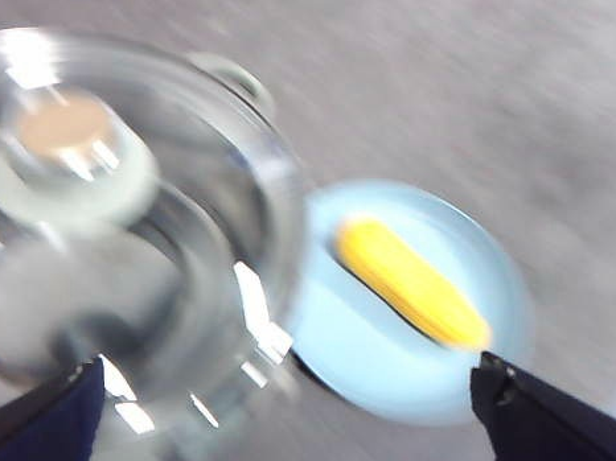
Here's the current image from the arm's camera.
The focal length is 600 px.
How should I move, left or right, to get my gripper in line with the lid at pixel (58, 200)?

left

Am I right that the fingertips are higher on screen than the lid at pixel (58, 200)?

no

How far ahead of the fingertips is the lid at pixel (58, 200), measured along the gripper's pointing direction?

around 14.3 centimetres

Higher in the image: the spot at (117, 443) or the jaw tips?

the jaw tips

